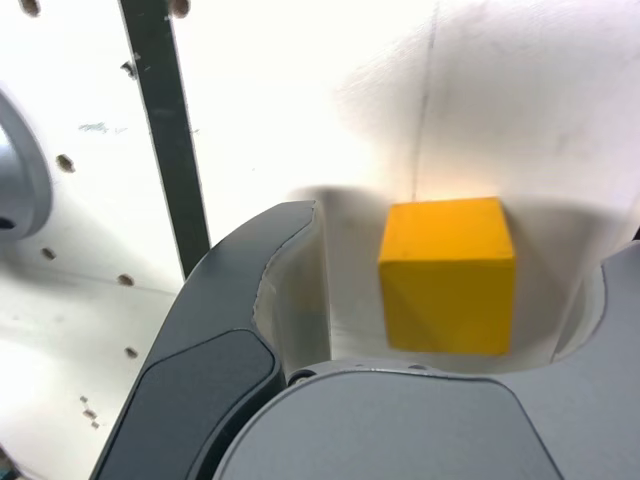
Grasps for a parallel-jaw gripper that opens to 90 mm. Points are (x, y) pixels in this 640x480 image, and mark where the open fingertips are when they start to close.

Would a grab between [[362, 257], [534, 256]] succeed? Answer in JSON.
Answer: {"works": true}

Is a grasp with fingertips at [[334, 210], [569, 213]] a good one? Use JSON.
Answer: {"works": true}

